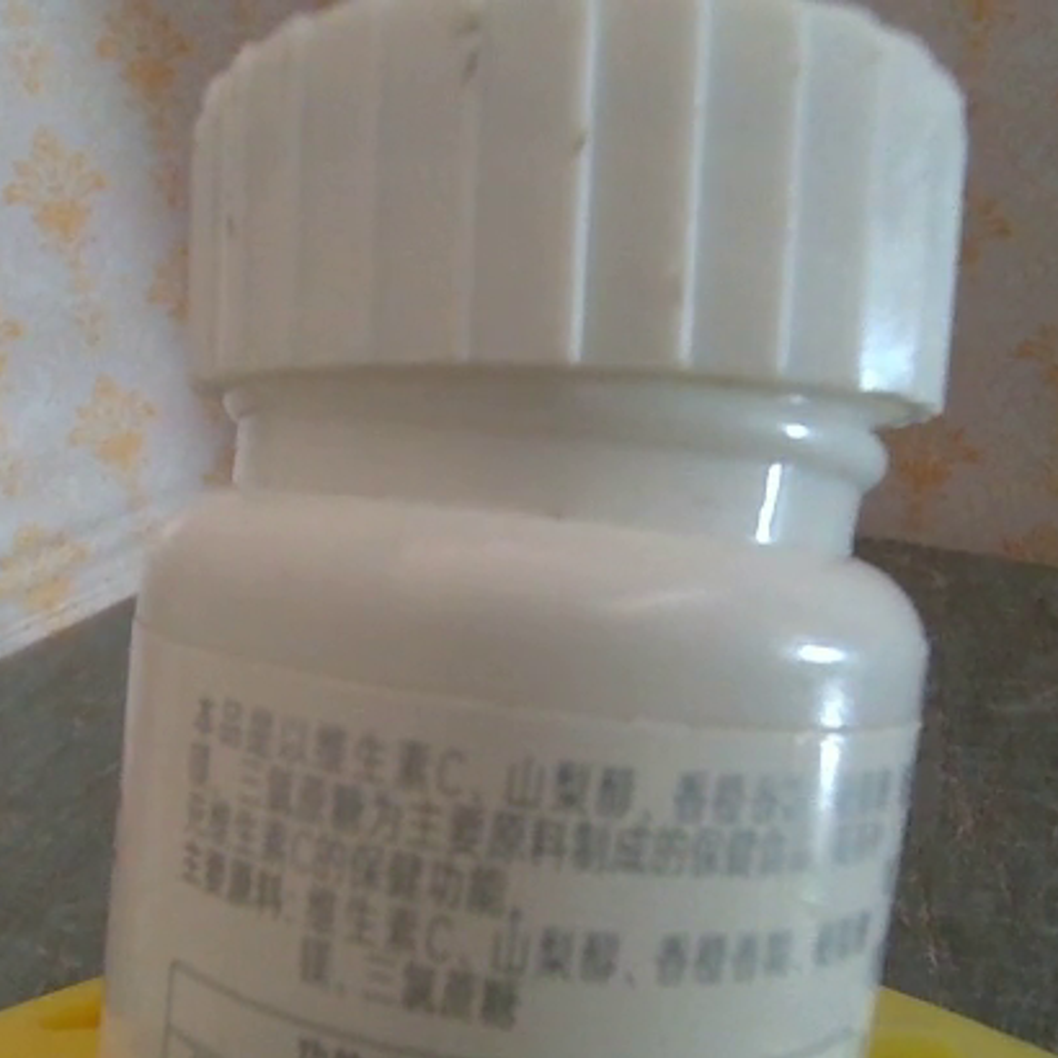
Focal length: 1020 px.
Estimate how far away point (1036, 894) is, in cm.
32.2
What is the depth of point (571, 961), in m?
0.050
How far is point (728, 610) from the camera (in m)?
0.051
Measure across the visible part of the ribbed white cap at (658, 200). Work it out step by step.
Real size ≈ 4.6 cm
Edges: (194, 178), (959, 215)
Size in the image = √((959 - 194)² + (215 - 178)²) = 766 px
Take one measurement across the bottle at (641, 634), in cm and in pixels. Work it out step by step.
Real size ≈ 4.6 cm
Edges: (144, 595), (926, 657)
Size in the image = √((926 - 144)² + (657 - 595)²) = 784 px
